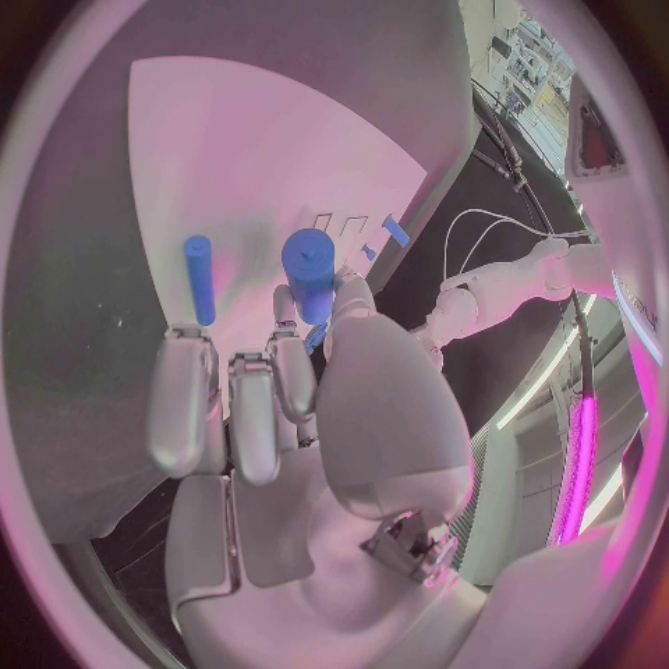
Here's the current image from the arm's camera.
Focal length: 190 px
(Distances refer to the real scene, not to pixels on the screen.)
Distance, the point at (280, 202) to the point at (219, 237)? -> 45 mm
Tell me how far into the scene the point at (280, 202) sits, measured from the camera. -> 113 mm
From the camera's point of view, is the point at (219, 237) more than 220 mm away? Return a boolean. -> false
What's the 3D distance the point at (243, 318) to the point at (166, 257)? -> 94 mm
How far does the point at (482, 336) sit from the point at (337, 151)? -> 884 mm
